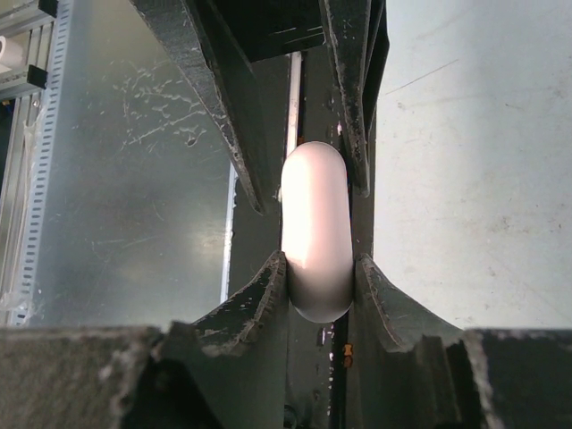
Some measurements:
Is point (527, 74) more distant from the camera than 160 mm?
Yes.
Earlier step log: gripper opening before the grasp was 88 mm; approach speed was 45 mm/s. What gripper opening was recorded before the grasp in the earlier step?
88 mm
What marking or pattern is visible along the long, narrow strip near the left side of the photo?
The strip has a row of small, regularly spaced holes or slots along its length.
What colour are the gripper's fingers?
Black
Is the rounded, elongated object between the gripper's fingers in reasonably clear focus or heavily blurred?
Reasonably clear focus
